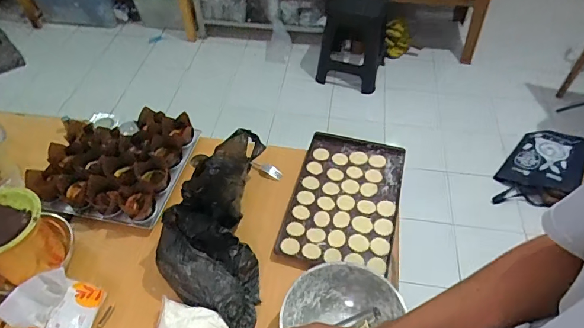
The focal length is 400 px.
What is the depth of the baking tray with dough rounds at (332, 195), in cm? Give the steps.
Opposite edges: (337, 135), (313, 263)
True span ≈ 30.7 cm
Span in the image = sqrt((337 - 313)^2 + (263 - 135)^2) = 130 px
Distance = focal length * true span / span in the image = 400 * 30.7 / 130 = 94.5 cm
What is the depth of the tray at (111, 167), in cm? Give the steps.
Opposite edges: (25, 173), (181, 173)
True span ≈ 37.4 cm
Span in the image = 181 - 25 = 156 px
Distance = focal length * true span / span in the image = 400 * 37.4 / 156 = 95.9 cm
